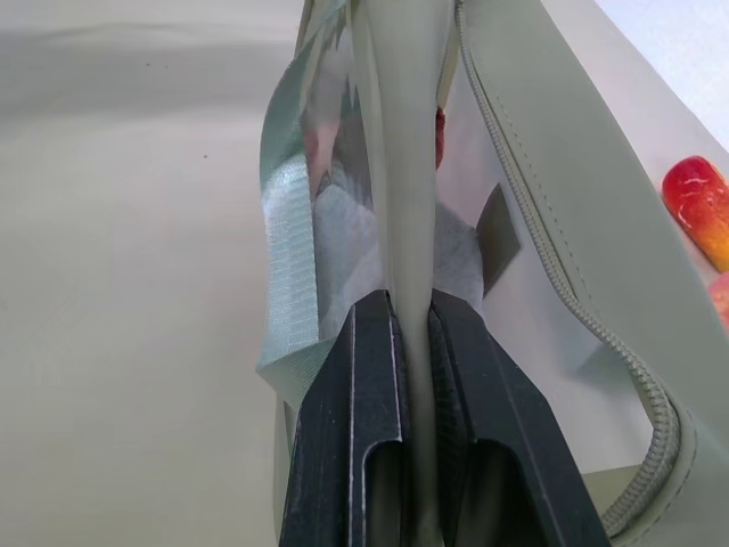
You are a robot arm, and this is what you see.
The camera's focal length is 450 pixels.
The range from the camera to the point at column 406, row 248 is 84 mm.
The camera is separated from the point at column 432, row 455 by 68 mm.
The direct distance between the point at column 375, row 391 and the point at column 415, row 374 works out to 13 mm.
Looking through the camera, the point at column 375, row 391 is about 62 mm away.
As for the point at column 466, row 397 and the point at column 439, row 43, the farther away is the point at column 439, row 43.
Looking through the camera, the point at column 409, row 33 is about 105 mm away.
